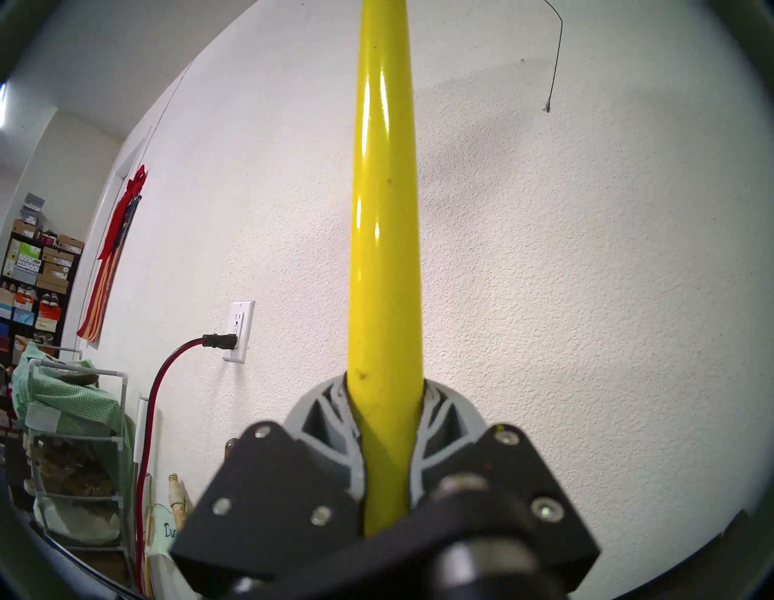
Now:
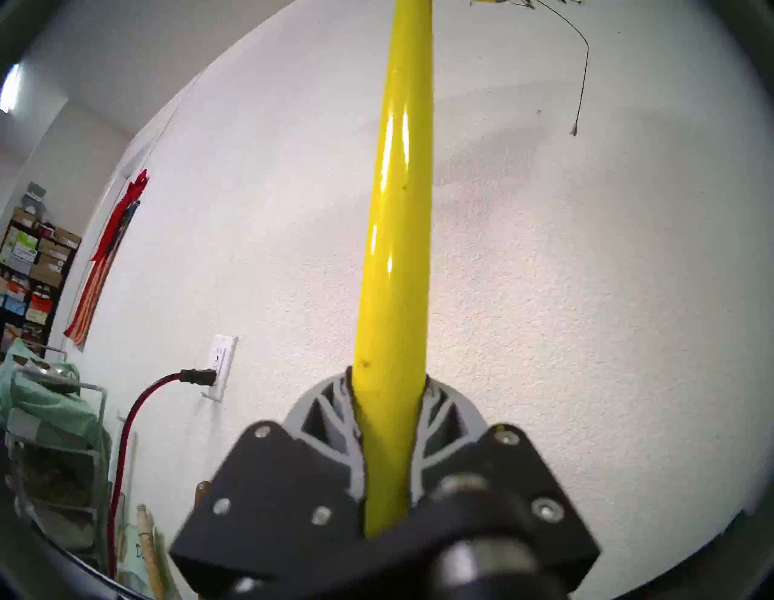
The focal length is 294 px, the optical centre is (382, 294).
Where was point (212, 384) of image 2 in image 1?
[233, 347]
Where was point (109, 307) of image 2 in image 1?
[121, 300]
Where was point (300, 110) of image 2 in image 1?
[293, 89]
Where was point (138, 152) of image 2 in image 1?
[132, 152]
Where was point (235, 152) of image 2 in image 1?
[232, 136]
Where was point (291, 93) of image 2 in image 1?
[283, 74]
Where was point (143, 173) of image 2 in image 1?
[141, 169]
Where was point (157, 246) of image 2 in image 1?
[164, 235]
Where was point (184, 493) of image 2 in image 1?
[213, 457]
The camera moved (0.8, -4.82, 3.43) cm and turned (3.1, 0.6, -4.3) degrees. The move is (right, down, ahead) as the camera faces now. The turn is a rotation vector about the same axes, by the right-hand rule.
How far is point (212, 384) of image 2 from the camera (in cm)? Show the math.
Same point in image 1: (233, 347)
Lens distortion: too large to triangulate
Estimated depth ≈ 47.9 cm
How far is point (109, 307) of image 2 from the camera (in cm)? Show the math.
Same point in image 1: (121, 300)
Lens distortion: too large to triangulate
Estimated depth ≈ 95.7 cm
